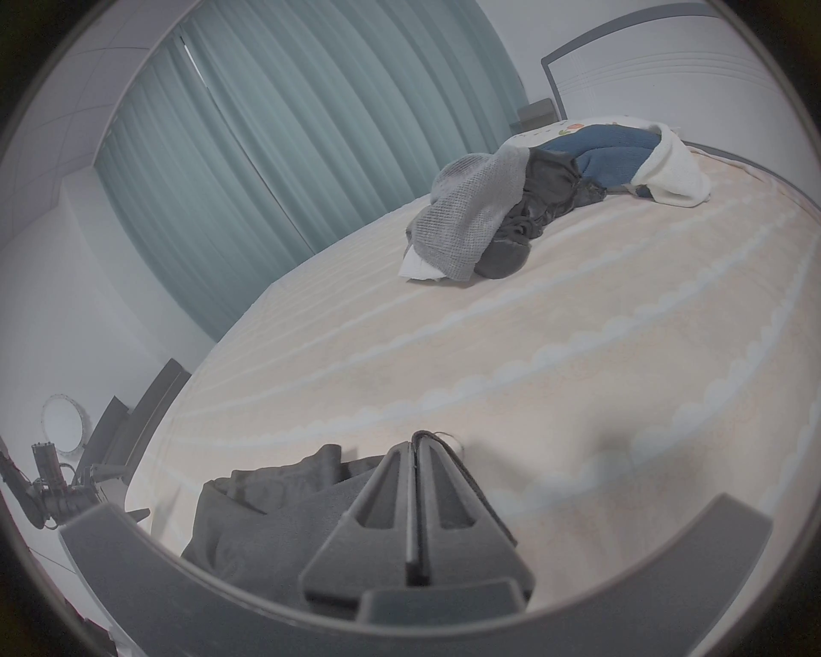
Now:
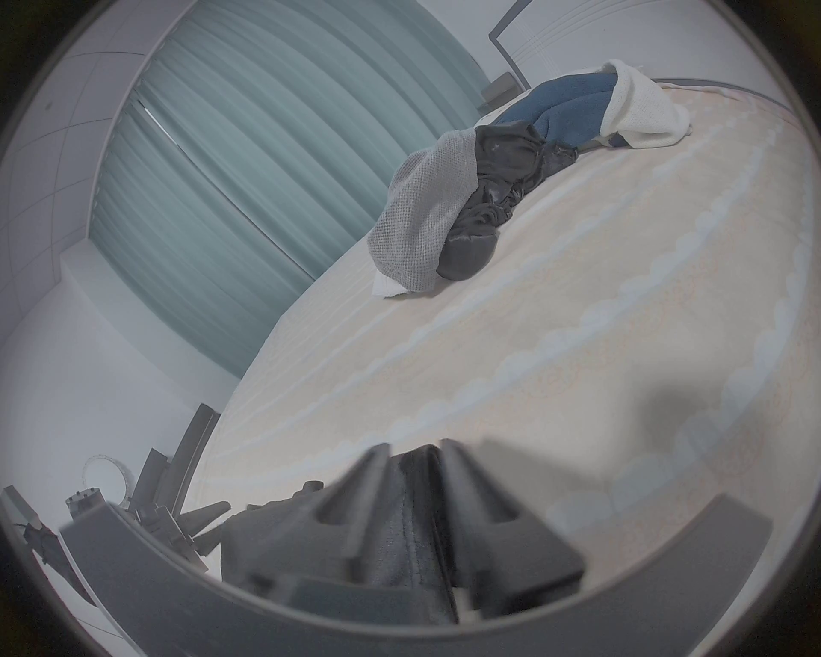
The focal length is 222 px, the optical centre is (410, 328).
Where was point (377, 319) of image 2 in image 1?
[401, 299]
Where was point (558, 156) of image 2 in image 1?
[590, 191]
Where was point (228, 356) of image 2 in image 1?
[207, 316]
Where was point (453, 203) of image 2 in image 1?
[500, 209]
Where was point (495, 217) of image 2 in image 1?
[530, 230]
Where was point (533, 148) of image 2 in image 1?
[571, 179]
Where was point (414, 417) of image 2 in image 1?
[451, 389]
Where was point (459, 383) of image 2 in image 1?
[499, 363]
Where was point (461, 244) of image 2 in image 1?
[504, 246]
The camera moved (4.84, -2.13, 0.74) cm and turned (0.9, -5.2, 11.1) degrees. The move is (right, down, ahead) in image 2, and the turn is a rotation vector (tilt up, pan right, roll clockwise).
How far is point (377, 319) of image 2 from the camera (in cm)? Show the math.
Same point in image 1: (401, 299)
Lens distortion: small
With the camera's turn undone = (401, 299) rotated by (-0.9, 5.2, -11.1) degrees = (416, 303)
Shift in x = 416 − 377 = 39 px
Pixels from centre = 416 − 410 = 6 px
Depth = (focal length × move right − pixels from centre × move ahead) ÷ shift = (222 × 4.84 − 6 × 0.74) ÷ 39 = (1074.48 − 4.44) ÷ 39 = 1070.04 ÷ 39 = 27.4 cm
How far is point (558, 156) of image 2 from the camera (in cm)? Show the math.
Same point in image 1: (590, 191)
Lens distortion: too large to triangulate
Estimated depth ≈ 21.5 cm
